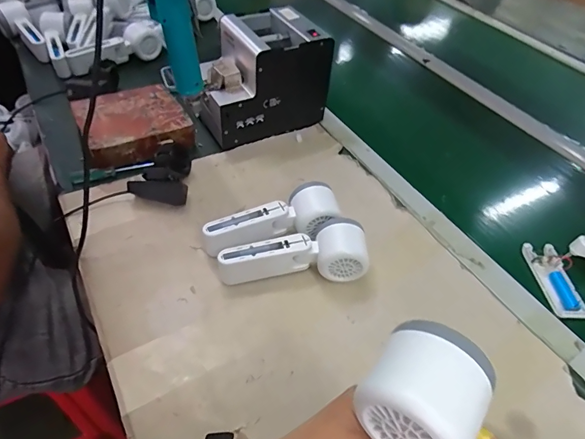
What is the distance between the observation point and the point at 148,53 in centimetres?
75.5

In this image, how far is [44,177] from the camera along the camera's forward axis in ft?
2.28

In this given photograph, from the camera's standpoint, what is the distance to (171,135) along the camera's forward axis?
57.3cm

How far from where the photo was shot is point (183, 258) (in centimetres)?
47.2

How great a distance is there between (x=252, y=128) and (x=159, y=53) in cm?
30.3

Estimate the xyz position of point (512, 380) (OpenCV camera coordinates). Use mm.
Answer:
(222, 163, 409)

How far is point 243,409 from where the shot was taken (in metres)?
0.36

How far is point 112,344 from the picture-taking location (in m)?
0.40

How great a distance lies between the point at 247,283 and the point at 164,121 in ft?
0.92

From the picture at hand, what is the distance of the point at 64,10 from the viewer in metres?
0.74

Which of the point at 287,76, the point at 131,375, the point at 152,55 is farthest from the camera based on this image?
the point at 152,55

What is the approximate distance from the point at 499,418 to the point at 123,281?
0.41 m

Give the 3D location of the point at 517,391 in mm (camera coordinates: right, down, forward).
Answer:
(224, 171, 403)

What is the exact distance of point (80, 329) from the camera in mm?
545

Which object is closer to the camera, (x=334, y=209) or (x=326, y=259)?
(x=326, y=259)

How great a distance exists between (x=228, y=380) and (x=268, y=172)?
304mm

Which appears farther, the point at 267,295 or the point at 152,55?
the point at 152,55

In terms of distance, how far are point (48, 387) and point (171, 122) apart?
39.1cm

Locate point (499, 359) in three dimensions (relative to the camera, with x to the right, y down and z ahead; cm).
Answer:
(21.6, 14.6, 42.4)

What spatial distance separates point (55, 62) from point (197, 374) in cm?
58.8

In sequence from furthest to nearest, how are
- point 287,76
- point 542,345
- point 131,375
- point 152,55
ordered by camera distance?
point 152,55
point 287,76
point 542,345
point 131,375

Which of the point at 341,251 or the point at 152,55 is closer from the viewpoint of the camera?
the point at 341,251

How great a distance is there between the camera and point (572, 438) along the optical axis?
37.4cm
